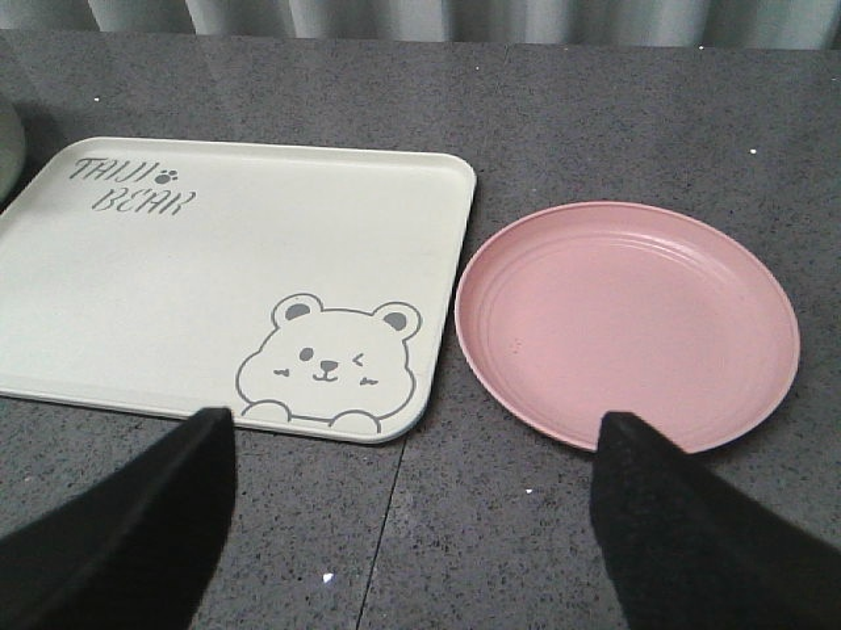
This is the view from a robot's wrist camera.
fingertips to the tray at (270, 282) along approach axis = 0.338 meters
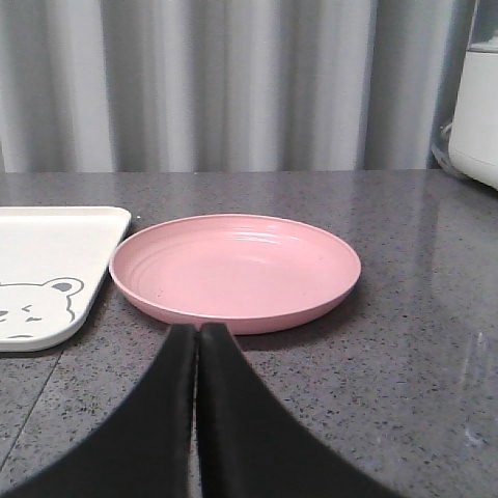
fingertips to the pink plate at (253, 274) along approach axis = 0.286 meters
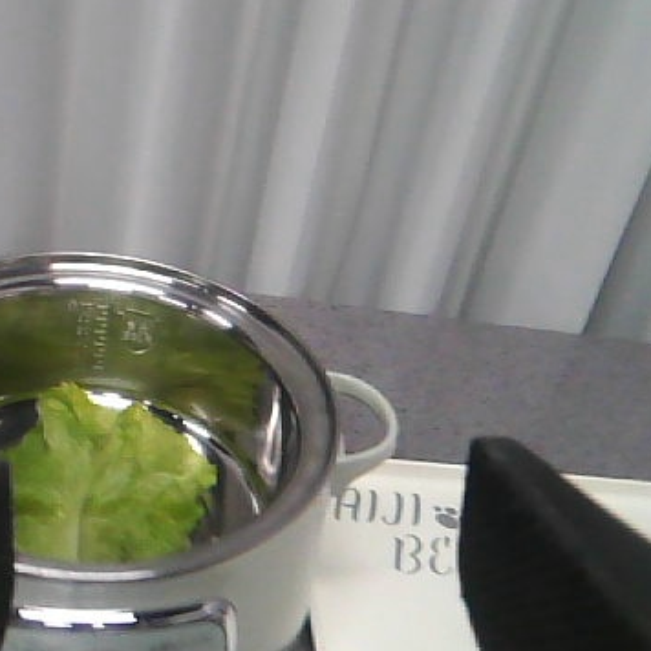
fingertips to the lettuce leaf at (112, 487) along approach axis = 0.287 meters
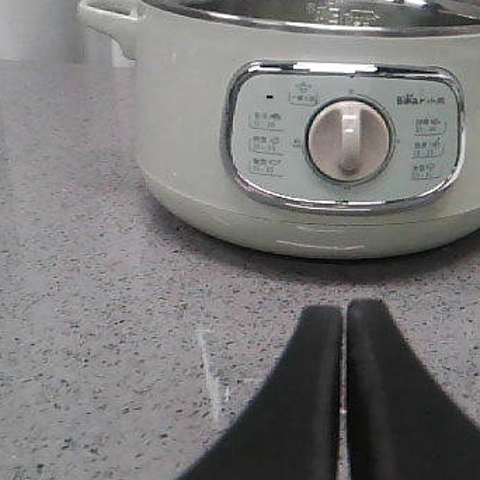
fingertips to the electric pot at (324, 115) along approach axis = 0.205 meters
